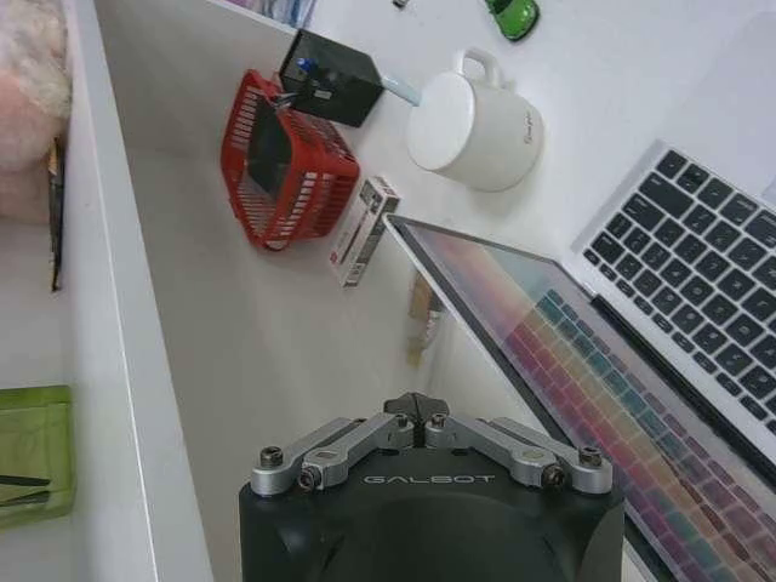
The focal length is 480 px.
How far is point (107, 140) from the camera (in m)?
0.31
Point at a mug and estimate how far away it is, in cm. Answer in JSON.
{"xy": [474, 127], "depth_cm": 38.8}
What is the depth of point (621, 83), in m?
0.38
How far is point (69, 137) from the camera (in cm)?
41.6
